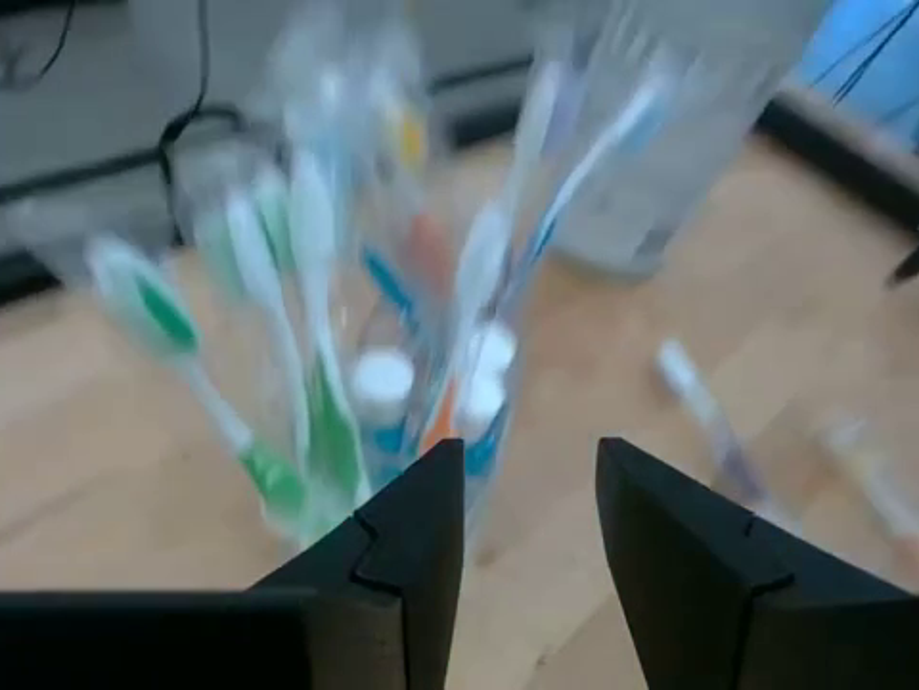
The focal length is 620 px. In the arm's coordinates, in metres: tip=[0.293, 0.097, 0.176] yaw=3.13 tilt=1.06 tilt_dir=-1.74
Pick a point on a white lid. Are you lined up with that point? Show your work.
White lid: at (381, 380)
Going straight down, the gripper lands at: (377, 682)
Offset right in the image: about -0.020 m
Offset up in the image: about 0.080 m
Image right, in the arm's axes = (cos(yaw), sin(yaw)) = (cos(3.13), sin(3.13)) = (-1.000, 0.012)
Image up, in the arm's axes = (-sin(yaw), cos(yaw)) = (-0.012, -1.000)
Move = offset right * image right + offset up * image up = -0.020 * (-1.000, 0.012) + 0.080 * (-0.012, -1.000) = (0.019, -0.080) m
Goal = tip + move = (0.293, 0.097) + (0.019, -0.080) = (0.312, 0.017) m
Length of the move = sqrt(0.019^2 + (-0.080)^2) = 0.082 m
Lined up (within 0.02 m)? 0.082 >= 0.02, so no
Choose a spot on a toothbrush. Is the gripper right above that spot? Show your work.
Toothbrush: at (336, 449)
Going straight down, the gripper lands at: (377, 682)
Offset right in the image: about -0.033 m
Offset up in the image: about 0.048 m
Image right, in the arm's axes = (cos(yaw), sin(yaw)) = (cos(3.13), sin(3.13)) = (-1.000, 0.012)
Image up, in the arm's axes = (-sin(yaw), cos(yaw)) = (-0.012, -1.000)
Move = offset right * image right + offset up * image up = -0.033 * (-1.000, 0.012) + 0.048 * (-0.012, -1.000) = (0.032, -0.048) m
Goal = tip + move = (0.293, 0.097) + (0.032, -0.048) = (0.325, 0.049) m
Length of the move = sqrt(0.032^2 + (-0.048)^2) = 0.058 m
Lined up (within 0.02 m)? 0.058 >= 0.02, so no
